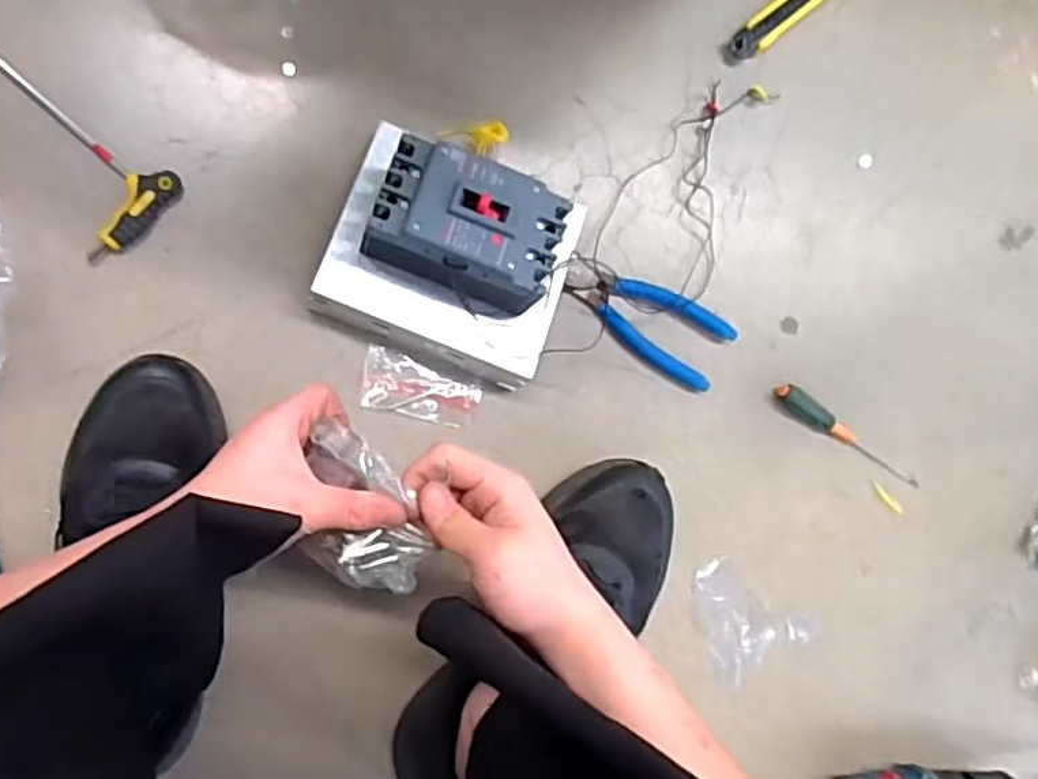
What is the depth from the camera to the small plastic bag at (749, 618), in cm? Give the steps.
Opposite edges: (699, 566), (760, 664)
Physical size across the line of sight ≈ 9.5 cm
Apparent size = √((760 - 699)² + (664 - 566)²) = 115 px
Focal length ≈ 790 px
Depth = focal length × physical size / apparent size = 790 × 9.5 / 115 = 65.3 cm
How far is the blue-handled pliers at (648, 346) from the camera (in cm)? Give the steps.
Opposite edges: (567, 287), (736, 335)
Physical size across the line of sight ≈ 14.1 cm
Apparent size = √((736 - 567)² + (335 - 287)²) = 176 px
Depth = focal length × physical size / apparent size = 790 × 14.1 / 176 = 63.3 cm
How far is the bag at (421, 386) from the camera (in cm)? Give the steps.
Opposite edges: (361, 374), (481, 400)
Physical size across the line of sight ≈ 9.7 cm
Apparent size = √((481 - 361)² + (400 - 374)²) = 123 px
Depth = focal length × physical size / apparent size = 790 × 9.7 / 123 = 62.3 cm
